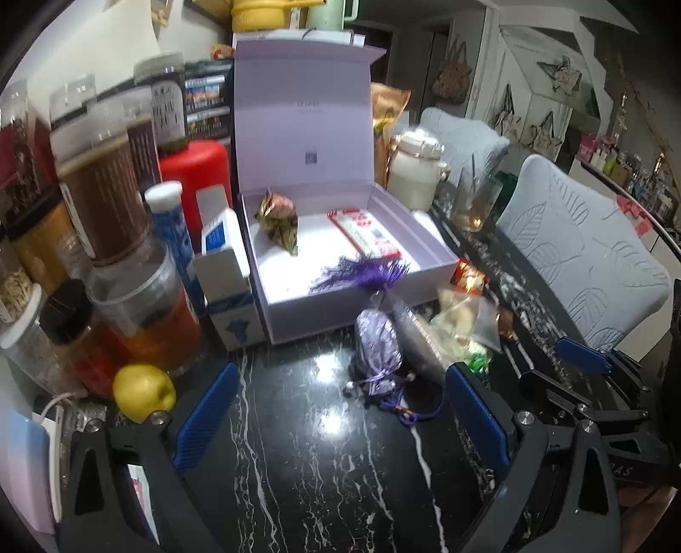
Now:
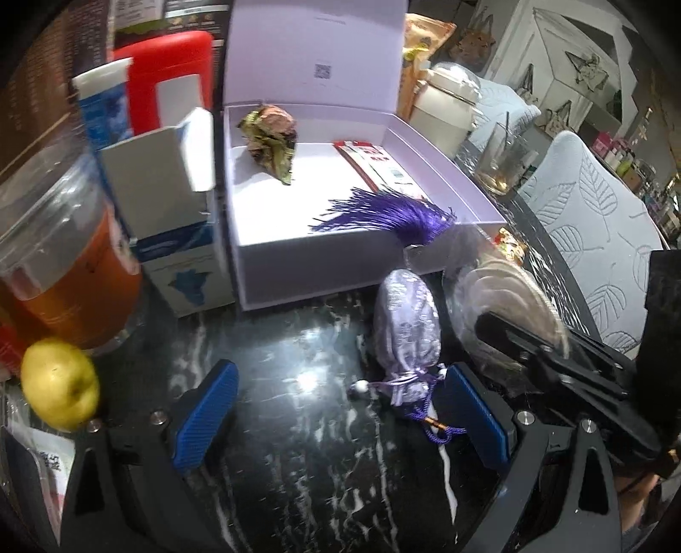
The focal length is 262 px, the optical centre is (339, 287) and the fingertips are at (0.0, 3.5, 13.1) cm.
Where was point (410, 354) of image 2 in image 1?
[377, 362]
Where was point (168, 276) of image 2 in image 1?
[225, 323]
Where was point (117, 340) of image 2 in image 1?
[187, 365]
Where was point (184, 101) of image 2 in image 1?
[216, 203]
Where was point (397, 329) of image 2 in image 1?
[365, 346]
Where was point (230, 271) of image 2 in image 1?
[261, 320]
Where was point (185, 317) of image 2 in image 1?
[234, 351]
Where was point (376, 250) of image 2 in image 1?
[353, 299]
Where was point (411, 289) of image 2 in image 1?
[373, 321]
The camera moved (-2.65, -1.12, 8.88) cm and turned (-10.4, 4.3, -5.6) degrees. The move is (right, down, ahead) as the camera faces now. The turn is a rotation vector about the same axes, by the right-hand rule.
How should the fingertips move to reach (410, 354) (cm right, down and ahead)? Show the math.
Same point in image 1: (377, 362)
Lens distortion: small
Corrected for the turn = (377, 362) rotated by (10.4, -4.3, 5.6) degrees = (351, 315)
Shift in x = 351 - 410 = -59 px
Pixels from centre = 351 - 339 = 12 px
Depth = (focal length · move right - pixels from centre · move ahead) / shift = (262 · (-2.65) - 12 · 8.88) / (-59) = (-694.3 - 106.56) / (-59) = -800.86 / (-59) = 13.6 cm
Right of the camera ≈ 3.9 cm
Down from the camera ≈ 3.7 cm
From the fingertips = (right, down, depth) - fingertips = (3.9, 3.7, 13.6) - (0.0, 3.5, 13.1) = (3.9, 0.2, 0.5) cm
If I closed now, would that point be between the fingertips? maybe
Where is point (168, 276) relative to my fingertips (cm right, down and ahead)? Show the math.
Same point in image 1: (225, 323)
Lens distortion: too large to triangulate
Depth ≈ 11.3 cm
Right of the camera ≈ -8.7 cm
Down from the camera ≈ -0.6 cm
From the fingertips = (right, down, depth) - fingertips = (-8.7, -0.6, 11.3) - (0.0, 3.5, 13.1) = (-8.7, -4.1, -1.8) cm
If I closed now, would that point be between the fingertips? no
